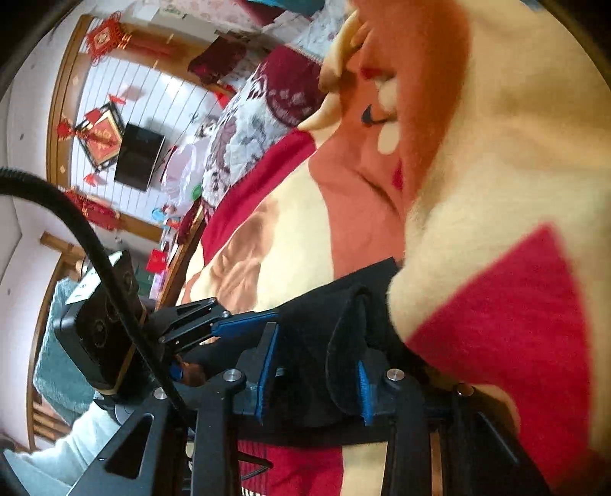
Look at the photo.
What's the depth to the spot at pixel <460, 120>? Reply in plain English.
It's roughly 0.060 m from the lens.
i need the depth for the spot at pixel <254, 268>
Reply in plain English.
That's 0.263 m.
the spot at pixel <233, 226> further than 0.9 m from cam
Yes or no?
No.
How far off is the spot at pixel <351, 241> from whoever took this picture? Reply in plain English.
Somewhere near 0.180 m.
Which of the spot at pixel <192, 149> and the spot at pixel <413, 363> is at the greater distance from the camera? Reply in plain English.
The spot at pixel <192, 149> is the farther one.
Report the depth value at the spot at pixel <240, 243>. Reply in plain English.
Approximately 0.305 m.
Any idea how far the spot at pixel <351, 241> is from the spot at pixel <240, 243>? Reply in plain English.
I'd say 0.177 m.
